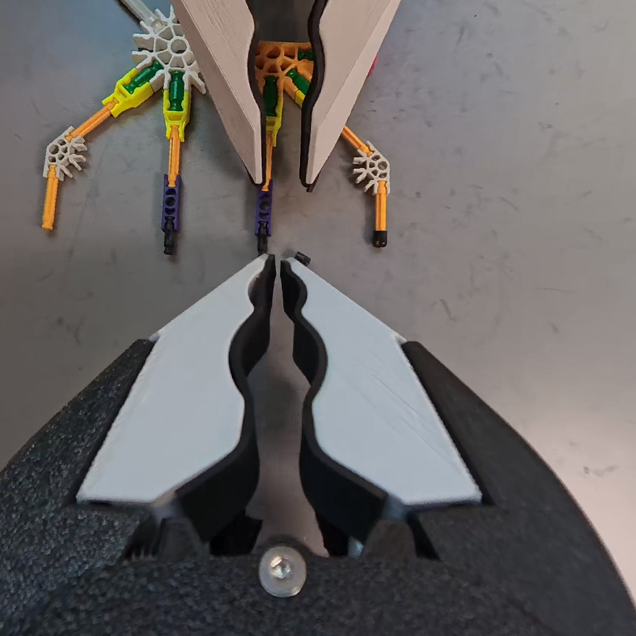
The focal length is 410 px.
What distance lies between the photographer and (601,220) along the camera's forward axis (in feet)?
0.588

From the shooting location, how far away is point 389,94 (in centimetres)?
17.4

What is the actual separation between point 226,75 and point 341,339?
0.090m

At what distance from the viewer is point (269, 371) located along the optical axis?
0.157 m

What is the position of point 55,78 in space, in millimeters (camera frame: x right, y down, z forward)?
(-109, -99, 157)

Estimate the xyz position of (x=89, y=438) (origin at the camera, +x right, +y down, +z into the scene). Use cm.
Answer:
(-4.1, 2.1, 7.1)

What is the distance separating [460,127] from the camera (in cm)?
17.6

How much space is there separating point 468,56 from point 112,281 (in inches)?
6.90

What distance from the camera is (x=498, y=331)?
17.0 centimetres

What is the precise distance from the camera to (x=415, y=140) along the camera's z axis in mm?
173

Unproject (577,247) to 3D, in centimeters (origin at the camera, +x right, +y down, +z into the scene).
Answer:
(10.3, -2.9, 17.7)

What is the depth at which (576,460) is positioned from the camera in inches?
6.62

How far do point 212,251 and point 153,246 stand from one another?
23 millimetres

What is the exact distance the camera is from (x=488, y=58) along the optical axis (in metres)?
0.181

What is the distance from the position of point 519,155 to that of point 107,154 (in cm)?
16.9

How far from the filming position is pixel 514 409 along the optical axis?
6.59 inches

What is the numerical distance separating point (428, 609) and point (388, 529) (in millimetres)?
12
